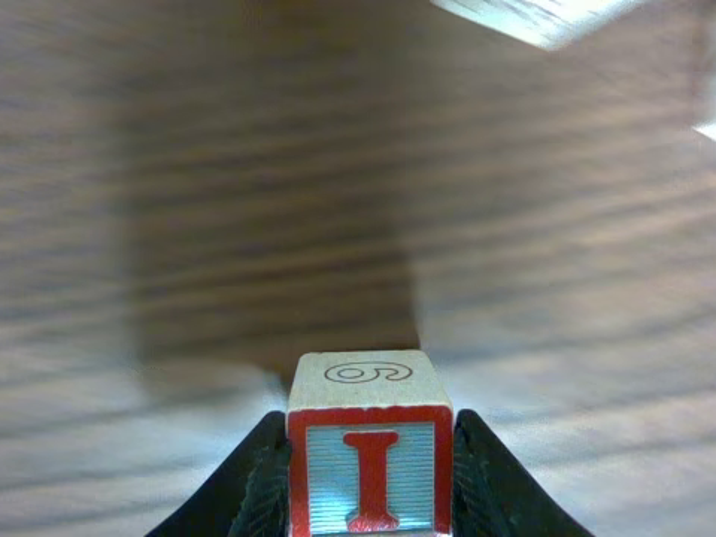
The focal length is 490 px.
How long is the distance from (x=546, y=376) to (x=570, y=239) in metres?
0.034

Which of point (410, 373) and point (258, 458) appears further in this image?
point (410, 373)

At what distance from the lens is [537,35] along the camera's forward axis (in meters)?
0.104

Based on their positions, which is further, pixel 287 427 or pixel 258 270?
pixel 258 270

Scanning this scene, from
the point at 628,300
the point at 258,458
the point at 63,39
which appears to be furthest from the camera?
the point at 628,300

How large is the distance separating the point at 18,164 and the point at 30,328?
0.111ft

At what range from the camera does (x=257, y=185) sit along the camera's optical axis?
0.103m

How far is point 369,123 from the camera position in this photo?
0.341 ft

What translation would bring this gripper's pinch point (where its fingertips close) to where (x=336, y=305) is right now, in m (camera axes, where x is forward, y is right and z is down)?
(0.014, -0.005, -0.026)

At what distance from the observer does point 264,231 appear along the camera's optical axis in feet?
0.345

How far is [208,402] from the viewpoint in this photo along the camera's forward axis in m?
0.109

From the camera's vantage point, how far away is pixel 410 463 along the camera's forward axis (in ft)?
0.269

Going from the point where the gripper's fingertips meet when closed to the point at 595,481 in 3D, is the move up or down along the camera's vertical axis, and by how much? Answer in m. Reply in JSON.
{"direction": "down", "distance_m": 0.022}

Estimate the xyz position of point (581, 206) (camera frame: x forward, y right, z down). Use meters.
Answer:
(0.112, 0.052, -0.014)

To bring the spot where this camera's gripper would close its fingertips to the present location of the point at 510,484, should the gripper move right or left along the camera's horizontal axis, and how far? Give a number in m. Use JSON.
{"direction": "right", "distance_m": 0.021}

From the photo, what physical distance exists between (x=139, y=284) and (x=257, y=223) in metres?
0.028

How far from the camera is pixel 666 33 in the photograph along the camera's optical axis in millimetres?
109

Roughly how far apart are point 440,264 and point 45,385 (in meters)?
0.090

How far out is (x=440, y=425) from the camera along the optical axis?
8.2 centimetres

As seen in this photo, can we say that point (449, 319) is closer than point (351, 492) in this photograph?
No

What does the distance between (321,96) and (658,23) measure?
7.9cm

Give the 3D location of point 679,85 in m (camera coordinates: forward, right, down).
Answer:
(0.111, 0.075, -0.043)

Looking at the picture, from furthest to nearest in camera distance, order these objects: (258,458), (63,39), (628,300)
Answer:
(628,300), (63,39), (258,458)

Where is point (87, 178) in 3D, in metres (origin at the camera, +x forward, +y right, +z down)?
(0.098, -0.055, -0.018)

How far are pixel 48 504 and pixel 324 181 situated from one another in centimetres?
9.5

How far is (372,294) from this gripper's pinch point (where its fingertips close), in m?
0.032

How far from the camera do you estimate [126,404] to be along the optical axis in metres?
0.107
